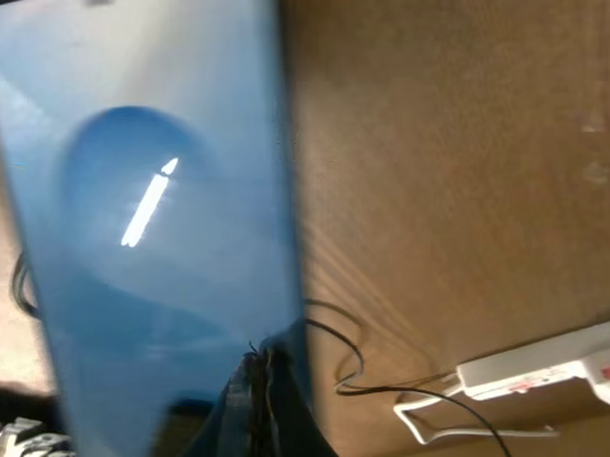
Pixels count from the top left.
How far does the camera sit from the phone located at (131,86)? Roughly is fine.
152 millimeters
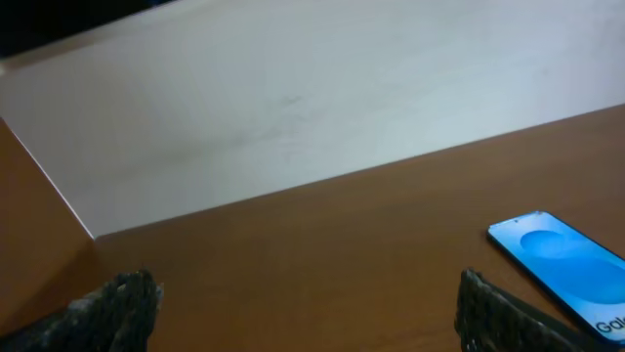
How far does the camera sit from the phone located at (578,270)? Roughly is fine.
292 millimeters
